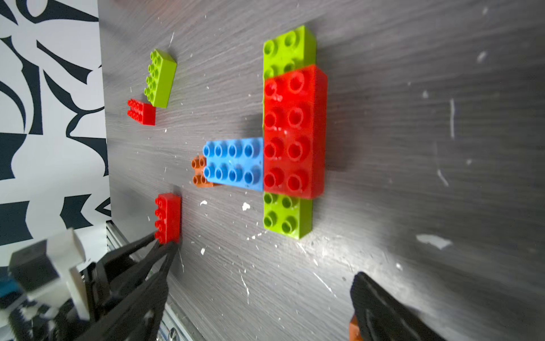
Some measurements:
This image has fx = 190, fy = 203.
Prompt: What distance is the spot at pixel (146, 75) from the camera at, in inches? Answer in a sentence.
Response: Along the camera's viewing axis, the spot at pixel (146, 75) is 13.3 in out.

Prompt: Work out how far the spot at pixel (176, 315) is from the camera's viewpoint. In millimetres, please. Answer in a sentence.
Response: The spot at pixel (176, 315) is at a depth of 324 mm.

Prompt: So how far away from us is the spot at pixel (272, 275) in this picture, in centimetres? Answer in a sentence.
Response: Measured from the camera, the spot at pixel (272, 275) is 17.4 cm away.

